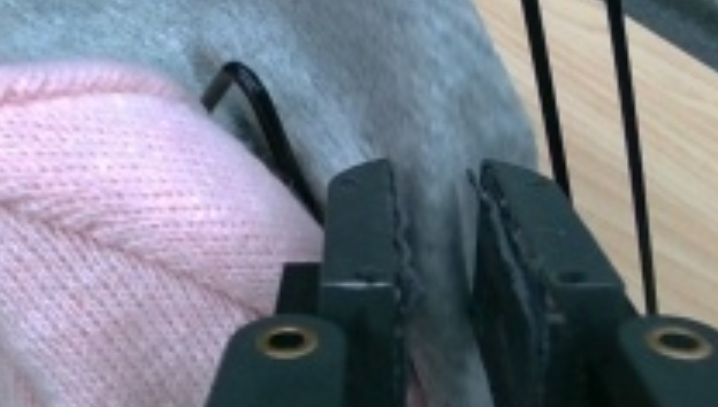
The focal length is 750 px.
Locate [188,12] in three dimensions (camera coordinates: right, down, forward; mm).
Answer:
(-41, -46, 178)

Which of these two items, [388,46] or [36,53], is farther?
[36,53]

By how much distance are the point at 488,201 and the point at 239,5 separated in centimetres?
9.3

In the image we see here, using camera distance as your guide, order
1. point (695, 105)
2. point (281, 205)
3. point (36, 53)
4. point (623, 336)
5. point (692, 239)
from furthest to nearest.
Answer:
point (695, 105) > point (692, 239) > point (36, 53) > point (281, 205) > point (623, 336)

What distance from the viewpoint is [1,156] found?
0.089m

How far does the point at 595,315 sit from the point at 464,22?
5.6 cm

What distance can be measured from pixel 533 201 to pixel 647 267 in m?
0.225

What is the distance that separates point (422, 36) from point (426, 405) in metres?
0.054

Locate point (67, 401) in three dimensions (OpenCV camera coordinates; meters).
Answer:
(-0.036, 0.024, 0.093)

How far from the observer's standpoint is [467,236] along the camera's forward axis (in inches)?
4.27

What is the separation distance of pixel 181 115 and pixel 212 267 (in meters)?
0.023

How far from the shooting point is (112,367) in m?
0.094

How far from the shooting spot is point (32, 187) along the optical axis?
89mm

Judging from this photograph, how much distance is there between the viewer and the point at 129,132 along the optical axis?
9.7 centimetres

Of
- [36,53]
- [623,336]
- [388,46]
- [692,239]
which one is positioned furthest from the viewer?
[692,239]

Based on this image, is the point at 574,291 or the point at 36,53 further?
the point at 36,53

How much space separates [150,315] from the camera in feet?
0.313

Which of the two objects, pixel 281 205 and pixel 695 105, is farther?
pixel 695 105

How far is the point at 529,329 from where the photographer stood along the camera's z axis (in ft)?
0.265

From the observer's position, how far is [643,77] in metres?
0.366

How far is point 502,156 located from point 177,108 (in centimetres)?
4.8

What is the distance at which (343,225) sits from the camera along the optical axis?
89 millimetres

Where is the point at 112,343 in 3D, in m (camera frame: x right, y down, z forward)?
(-0.031, 0.017, 0.094)
